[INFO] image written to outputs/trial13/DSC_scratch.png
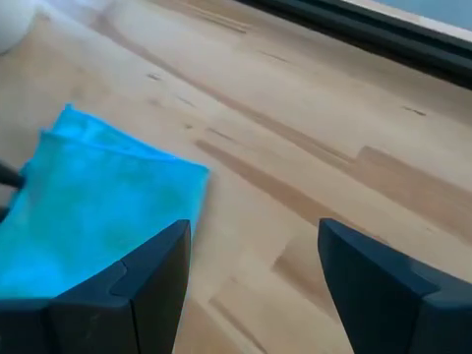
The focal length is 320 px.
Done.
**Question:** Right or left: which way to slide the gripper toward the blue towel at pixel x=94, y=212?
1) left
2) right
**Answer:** 1

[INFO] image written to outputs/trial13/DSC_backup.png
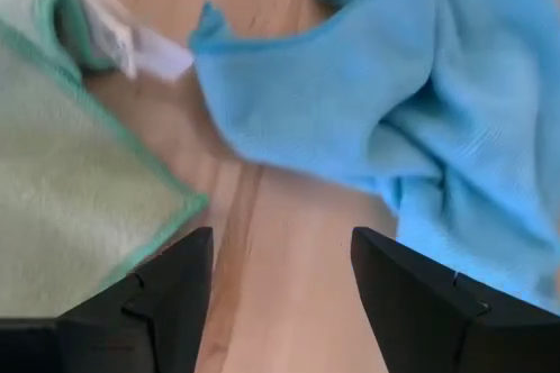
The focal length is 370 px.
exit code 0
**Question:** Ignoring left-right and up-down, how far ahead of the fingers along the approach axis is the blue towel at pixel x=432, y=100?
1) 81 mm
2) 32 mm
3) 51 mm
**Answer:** 1

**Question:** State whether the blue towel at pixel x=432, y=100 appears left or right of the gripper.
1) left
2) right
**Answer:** 2

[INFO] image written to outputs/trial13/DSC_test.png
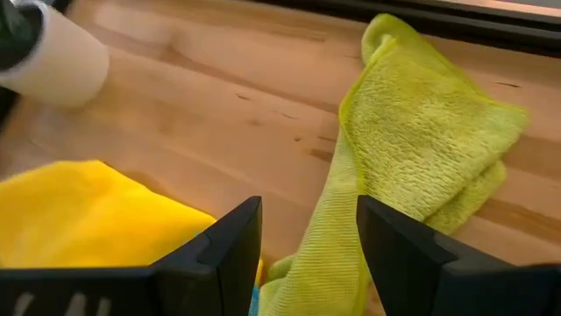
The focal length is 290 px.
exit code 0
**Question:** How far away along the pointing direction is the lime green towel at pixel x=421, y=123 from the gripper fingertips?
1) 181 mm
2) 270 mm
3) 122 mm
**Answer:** 3

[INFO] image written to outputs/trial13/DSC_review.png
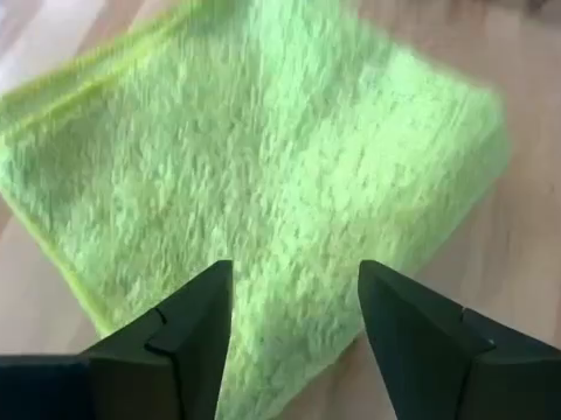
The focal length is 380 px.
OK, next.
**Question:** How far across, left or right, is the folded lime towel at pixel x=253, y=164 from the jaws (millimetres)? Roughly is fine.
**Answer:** 15 mm left

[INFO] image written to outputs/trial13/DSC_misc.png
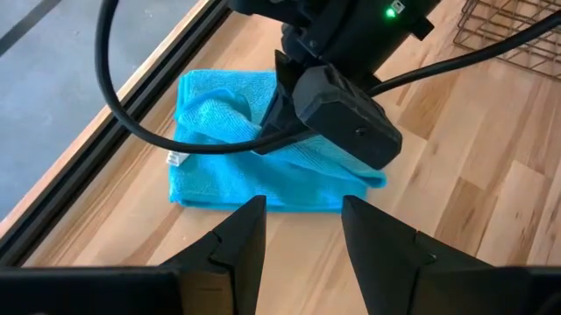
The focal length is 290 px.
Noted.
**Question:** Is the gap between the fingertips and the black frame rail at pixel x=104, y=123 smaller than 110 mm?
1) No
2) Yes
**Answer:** 1

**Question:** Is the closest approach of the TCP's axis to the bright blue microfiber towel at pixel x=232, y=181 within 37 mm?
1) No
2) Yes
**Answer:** 1

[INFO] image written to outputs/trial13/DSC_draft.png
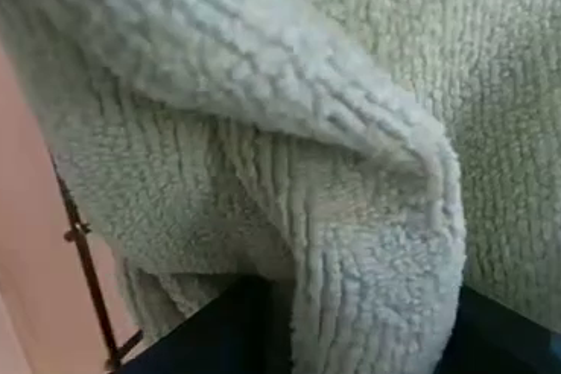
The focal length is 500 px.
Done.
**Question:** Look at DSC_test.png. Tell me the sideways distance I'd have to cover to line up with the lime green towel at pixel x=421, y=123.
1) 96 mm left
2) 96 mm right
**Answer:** 2

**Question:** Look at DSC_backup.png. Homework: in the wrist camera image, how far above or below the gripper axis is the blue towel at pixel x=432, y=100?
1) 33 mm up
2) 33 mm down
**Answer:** 1

